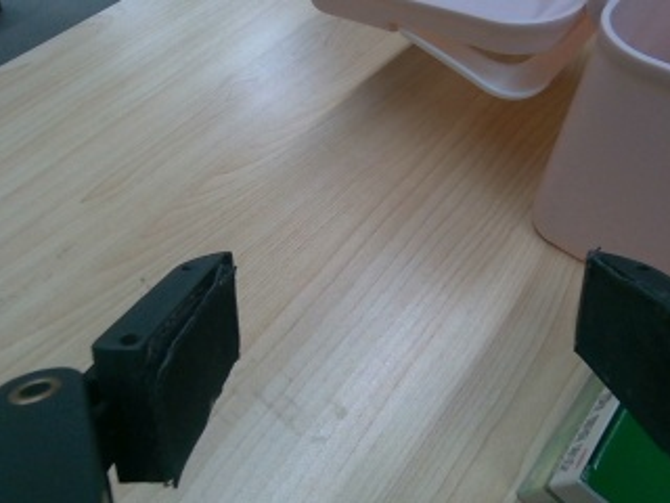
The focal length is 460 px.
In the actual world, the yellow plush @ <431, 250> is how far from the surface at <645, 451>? No yellow plush visible.
